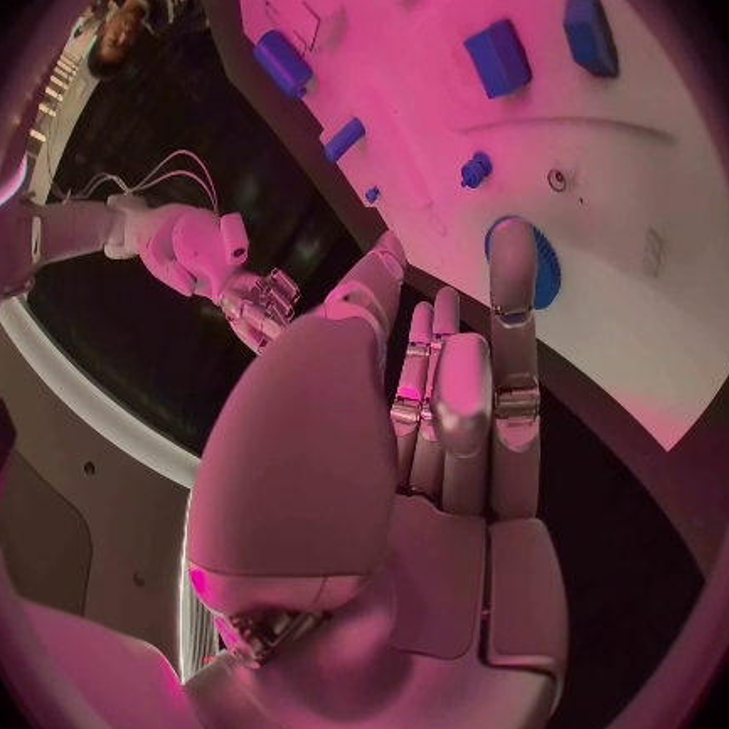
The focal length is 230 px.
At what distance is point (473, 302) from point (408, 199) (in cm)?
12.8

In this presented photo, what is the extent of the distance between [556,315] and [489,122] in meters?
0.123

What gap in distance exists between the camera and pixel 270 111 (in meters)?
0.332

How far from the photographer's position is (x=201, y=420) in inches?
56.20

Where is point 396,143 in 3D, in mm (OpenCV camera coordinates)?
(27, -146, 153)

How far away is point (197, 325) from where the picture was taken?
3.462 feet

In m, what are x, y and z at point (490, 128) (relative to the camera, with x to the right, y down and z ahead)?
(0.066, -0.097, 0.082)

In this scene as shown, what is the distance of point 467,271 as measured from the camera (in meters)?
0.223

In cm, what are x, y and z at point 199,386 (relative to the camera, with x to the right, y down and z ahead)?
(-111.3, 12.3, 129.9)

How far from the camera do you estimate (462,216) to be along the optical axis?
16.3 cm

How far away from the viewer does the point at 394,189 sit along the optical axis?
211mm

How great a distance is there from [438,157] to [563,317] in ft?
0.431

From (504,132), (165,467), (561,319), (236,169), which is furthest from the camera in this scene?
(165,467)

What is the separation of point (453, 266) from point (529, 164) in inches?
6.47

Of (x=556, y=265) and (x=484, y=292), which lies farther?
(x=484, y=292)

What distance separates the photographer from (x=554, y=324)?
144 millimetres

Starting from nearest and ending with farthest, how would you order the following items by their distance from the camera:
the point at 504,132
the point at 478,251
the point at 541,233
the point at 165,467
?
the point at 504,132 → the point at 541,233 → the point at 478,251 → the point at 165,467

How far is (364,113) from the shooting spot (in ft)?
0.483

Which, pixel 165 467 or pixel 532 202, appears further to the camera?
pixel 165 467

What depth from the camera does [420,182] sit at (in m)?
0.172

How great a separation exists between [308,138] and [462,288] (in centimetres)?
32.4

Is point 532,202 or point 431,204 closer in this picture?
point 532,202

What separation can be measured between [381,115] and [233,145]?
0.929m
